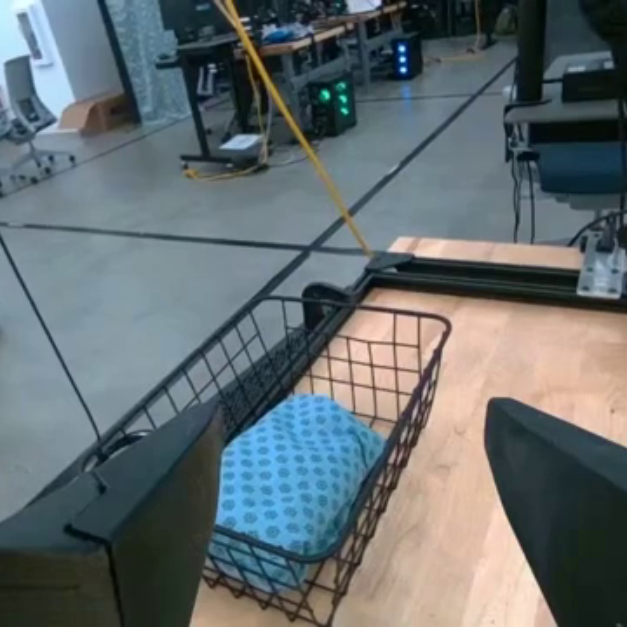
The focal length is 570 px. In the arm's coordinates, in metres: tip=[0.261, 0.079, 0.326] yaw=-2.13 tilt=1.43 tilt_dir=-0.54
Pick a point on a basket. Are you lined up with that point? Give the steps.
Basket: at (317, 434)
Going straight down, the gripper lands: below the image
Gap right in the image ≈ -0.035 m
Gap up in the image ≈ 0.320 m
Image right, in the arm's axes = (cos(yaw), sin(yaw)) = (cos(-2.13), sin(-2.13)) = (-0.531, -0.848)
Image up, in the arm's axes = (-sin(yaw), cos(yaw)) = (0.848, -0.531)
Move = gap right × image right + gap up × image up = -0.035 × (-0.531, -0.848) + 0.320 × (0.848, -0.531) = (0.290, -0.140) m
New position = tip + move = (0.261, 0.079) + (0.290, -0.140) = (0.551, -0.061) m
Distance to move = √(0.290² + (-0.140)²) = 0.322 m
Lined up (within 0.02 m)? 0.322 ≥ 0.02, so no
